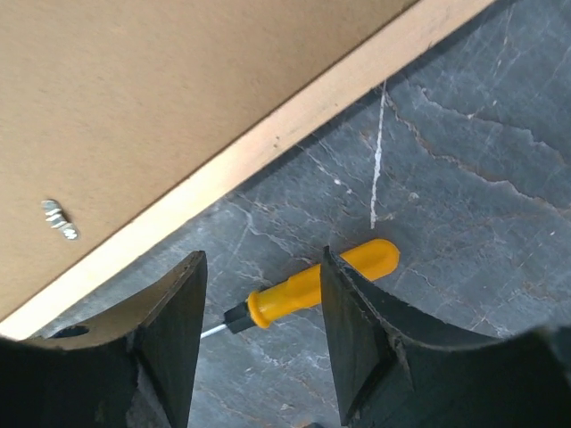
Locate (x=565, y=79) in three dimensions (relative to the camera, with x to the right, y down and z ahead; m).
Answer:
(0.109, -0.053, 0.155)

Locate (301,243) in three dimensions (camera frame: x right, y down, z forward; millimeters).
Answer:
(7, 14, 188)

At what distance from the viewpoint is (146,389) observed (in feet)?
0.235

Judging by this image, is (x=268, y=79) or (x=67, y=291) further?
(x=67, y=291)

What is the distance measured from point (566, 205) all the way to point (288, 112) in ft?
0.423

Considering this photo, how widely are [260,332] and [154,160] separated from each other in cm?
10.6

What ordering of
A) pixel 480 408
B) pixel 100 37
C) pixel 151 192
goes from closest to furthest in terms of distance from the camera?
pixel 480 408, pixel 100 37, pixel 151 192

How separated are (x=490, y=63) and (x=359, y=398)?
5.42 inches

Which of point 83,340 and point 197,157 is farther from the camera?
point 197,157

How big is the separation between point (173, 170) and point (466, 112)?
12.6cm

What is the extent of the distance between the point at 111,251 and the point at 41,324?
6.3cm

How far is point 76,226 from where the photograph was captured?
18.2cm

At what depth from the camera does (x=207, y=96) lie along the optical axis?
157 mm

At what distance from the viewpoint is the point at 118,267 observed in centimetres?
17.6

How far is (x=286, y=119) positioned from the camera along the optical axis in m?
0.148

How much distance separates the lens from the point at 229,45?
0.150 meters

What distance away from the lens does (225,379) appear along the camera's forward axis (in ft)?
0.727

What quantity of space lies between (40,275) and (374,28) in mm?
196

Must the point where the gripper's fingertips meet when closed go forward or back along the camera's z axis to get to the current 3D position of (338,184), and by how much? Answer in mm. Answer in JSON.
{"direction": "forward", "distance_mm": 27}

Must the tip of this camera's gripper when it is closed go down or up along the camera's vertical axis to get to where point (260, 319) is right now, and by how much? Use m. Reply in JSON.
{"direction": "down", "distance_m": 0.034}

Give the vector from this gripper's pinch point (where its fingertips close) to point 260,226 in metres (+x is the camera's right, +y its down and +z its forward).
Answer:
(-0.004, -0.012, 0.037)

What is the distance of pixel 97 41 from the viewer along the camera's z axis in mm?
152

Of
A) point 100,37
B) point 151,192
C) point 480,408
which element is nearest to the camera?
point 480,408

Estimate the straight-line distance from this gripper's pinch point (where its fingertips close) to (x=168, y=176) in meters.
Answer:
0.059

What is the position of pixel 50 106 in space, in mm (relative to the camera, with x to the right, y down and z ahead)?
(-102, -47, 162)

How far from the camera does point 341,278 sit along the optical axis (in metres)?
0.111

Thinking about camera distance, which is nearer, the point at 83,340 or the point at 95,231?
the point at 83,340
